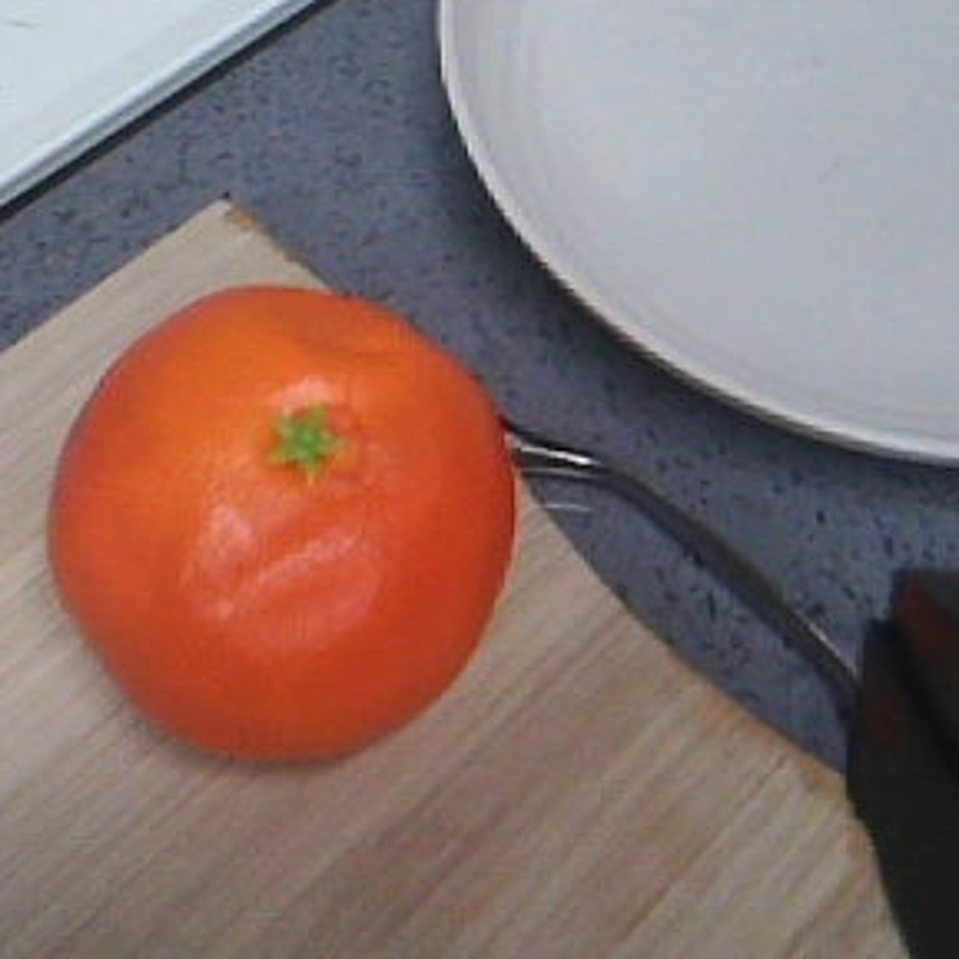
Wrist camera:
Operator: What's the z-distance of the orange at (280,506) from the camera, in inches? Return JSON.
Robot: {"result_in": 9.0}
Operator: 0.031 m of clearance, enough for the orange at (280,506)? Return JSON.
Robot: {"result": false}
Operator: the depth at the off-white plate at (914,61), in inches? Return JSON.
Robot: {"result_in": 13.8}
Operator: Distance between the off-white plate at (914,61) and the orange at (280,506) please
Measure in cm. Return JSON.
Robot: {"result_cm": 19.4}
